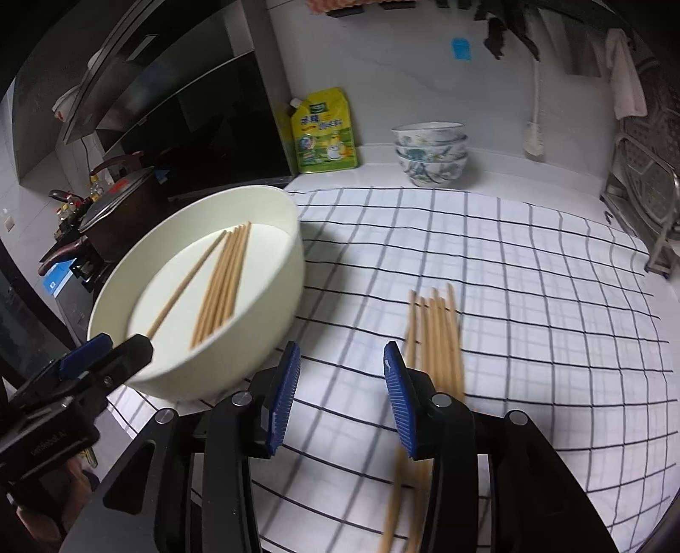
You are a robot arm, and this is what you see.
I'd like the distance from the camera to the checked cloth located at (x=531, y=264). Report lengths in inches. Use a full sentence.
From the lens, the checked cloth located at (x=531, y=264) is about 9.6 in away.
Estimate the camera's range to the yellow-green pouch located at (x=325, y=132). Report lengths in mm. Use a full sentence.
From the viewpoint of this photo, the yellow-green pouch located at (x=325, y=132) is 456 mm away.
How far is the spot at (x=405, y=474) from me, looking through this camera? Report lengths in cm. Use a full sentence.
From where the picture was taken, the spot at (x=405, y=474) is about 14.3 cm away.
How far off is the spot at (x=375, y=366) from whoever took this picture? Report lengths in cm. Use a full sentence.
The spot at (x=375, y=366) is at a depth of 20.7 cm.
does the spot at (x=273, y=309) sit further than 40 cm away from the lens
No
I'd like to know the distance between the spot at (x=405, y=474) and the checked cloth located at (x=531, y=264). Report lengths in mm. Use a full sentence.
The distance of the spot at (x=405, y=474) from the checked cloth located at (x=531, y=264) is about 256 mm.
